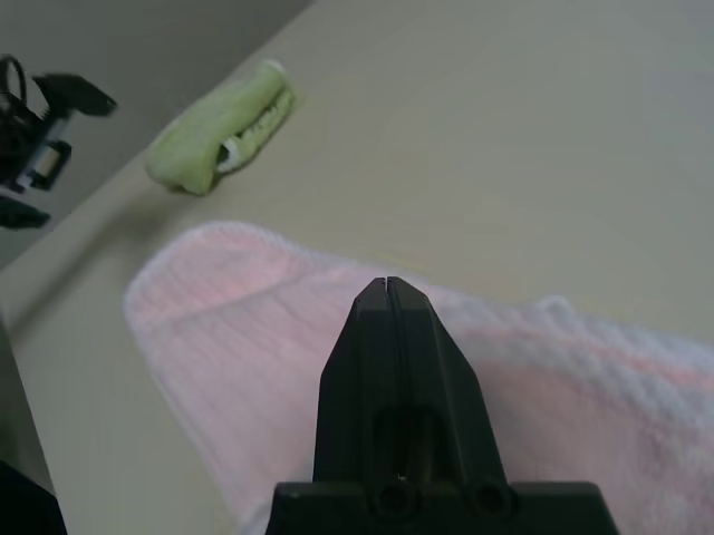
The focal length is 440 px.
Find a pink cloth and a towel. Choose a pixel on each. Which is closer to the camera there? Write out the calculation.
Pink cloth: at (237, 311), depth ≈ 24.7 cm
Towel: at (219, 134), depth ≈ 37.3 cm
Depths: 24.7 < 37.3
Answer: pink cloth
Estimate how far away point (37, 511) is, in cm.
56.8
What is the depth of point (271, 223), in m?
0.31
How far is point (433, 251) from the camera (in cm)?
22.2
